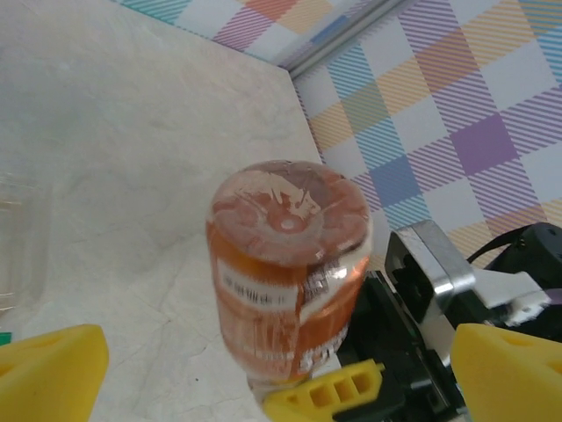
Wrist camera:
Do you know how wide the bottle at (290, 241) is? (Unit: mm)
52mm
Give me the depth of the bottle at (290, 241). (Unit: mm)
110mm
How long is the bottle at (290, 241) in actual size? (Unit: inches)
3.8in
